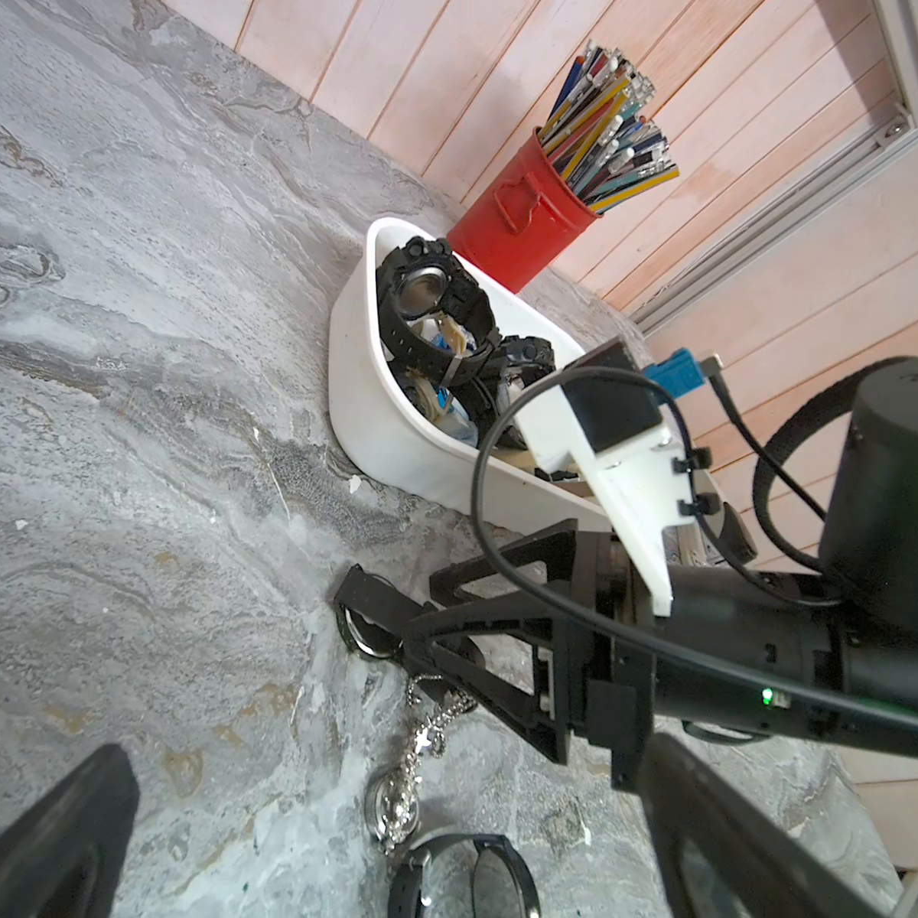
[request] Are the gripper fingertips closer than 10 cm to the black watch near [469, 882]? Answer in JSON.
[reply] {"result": false}
